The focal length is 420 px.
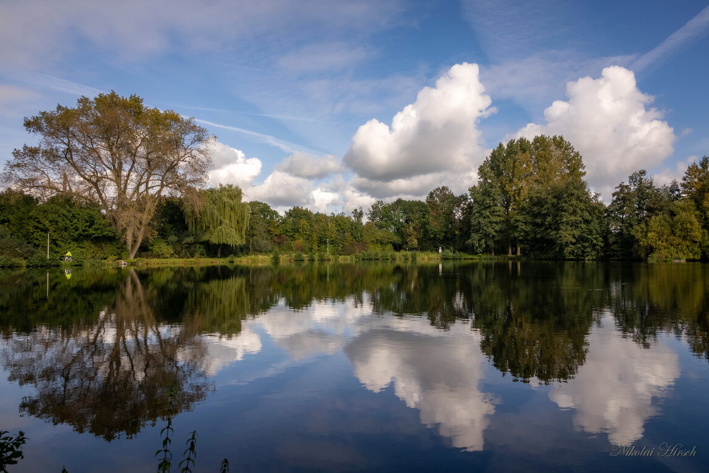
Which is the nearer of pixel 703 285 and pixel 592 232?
pixel 703 285

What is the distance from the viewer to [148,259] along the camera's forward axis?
41.4m

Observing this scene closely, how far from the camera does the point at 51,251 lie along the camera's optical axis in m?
38.1

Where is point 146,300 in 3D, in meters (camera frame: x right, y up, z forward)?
(-7.25, -2.23, 14.73)

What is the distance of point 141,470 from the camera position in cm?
386

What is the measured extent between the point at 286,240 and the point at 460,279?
154 ft

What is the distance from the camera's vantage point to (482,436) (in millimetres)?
4489

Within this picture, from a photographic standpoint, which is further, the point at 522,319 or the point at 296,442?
the point at 522,319

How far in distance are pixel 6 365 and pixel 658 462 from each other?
9.15 meters

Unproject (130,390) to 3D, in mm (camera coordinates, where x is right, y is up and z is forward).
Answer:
(-3028, -2083, 5706)

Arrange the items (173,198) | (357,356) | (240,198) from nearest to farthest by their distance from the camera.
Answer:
(357,356), (173,198), (240,198)

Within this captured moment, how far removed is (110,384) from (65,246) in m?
40.3

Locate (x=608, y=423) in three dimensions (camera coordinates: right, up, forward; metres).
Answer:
(2.90, -2.13, 4.80)

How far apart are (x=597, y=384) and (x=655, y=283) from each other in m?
17.8

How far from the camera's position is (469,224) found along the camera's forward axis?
65.5 m

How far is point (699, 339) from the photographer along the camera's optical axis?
8550 mm

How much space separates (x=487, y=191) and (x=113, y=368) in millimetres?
56724

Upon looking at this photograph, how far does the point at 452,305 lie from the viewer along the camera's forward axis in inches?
548

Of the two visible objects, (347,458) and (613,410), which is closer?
(347,458)

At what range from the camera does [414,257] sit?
202 feet

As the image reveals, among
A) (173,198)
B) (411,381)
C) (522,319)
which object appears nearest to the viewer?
(411,381)

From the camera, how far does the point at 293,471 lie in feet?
12.5

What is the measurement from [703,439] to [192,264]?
4377 centimetres
